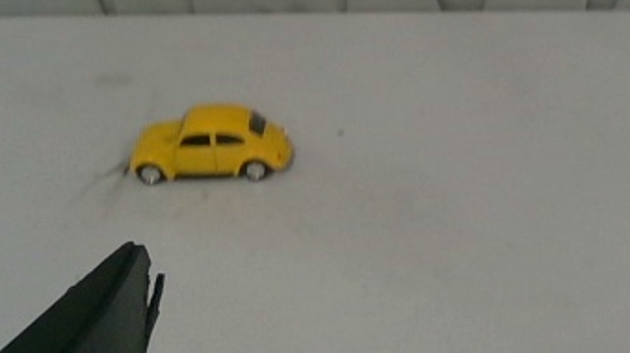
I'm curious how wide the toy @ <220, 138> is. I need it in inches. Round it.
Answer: Just about 2in.
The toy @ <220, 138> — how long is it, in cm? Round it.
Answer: Looks like 11cm.
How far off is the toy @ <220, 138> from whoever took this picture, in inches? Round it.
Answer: Roughly 19in.
